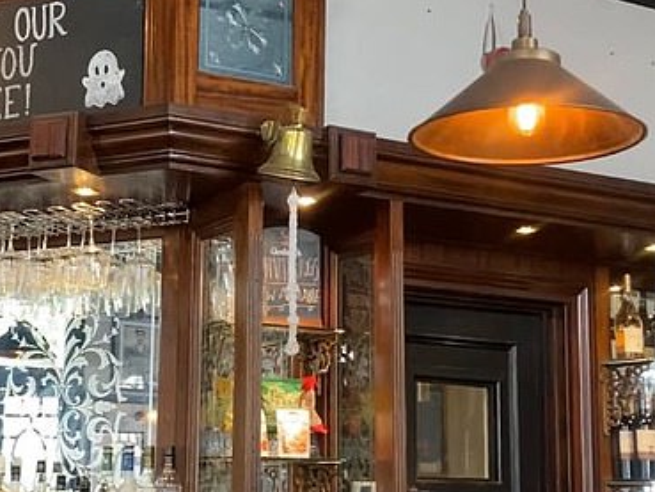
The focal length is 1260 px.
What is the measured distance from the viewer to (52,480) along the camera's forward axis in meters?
3.65

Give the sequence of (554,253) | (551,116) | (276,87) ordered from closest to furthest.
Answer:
(551,116)
(276,87)
(554,253)

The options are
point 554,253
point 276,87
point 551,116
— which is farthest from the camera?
point 554,253

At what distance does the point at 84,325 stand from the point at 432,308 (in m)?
1.23

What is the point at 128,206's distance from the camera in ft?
11.7

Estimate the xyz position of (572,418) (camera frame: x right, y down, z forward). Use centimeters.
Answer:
(86, 60, 447)

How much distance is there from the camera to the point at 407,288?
4190mm

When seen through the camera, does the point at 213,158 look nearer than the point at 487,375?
Yes

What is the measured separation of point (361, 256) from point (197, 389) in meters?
0.65

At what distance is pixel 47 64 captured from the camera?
136 inches

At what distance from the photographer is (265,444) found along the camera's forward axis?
3.56 metres

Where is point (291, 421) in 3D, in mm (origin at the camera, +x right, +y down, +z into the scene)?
(-102, 504, 3599)

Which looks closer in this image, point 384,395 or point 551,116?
point 551,116

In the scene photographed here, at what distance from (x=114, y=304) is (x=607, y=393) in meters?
1.86

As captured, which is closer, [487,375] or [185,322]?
[185,322]

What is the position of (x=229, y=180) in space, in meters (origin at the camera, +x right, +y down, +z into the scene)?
(-0.26, -0.17, 3.31)

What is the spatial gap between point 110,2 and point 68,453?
1.32 metres

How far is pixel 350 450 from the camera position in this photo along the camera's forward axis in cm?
373

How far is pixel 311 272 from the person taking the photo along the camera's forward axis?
3.89 metres

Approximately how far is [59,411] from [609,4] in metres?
2.57

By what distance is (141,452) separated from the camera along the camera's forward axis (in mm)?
3583

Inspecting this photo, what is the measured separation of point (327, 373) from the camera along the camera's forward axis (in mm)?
3839

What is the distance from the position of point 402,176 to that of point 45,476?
1362 mm
